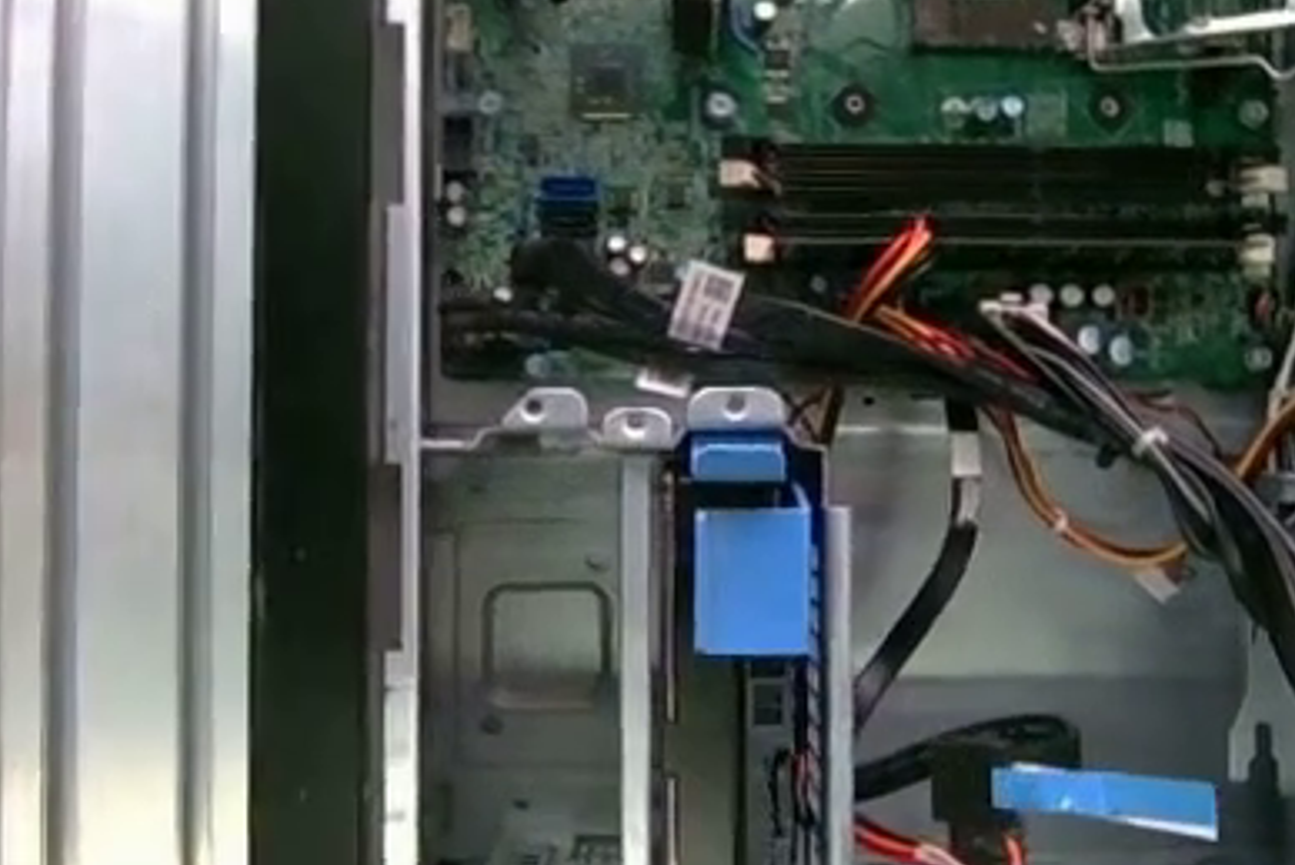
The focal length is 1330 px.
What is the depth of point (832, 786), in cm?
24.7
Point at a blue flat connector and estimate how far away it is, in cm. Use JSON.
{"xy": [1099, 793], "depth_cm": 19.8}
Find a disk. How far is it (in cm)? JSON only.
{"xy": [752, 606], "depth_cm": 23.8}
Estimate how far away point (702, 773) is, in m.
0.24
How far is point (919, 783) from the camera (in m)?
0.31
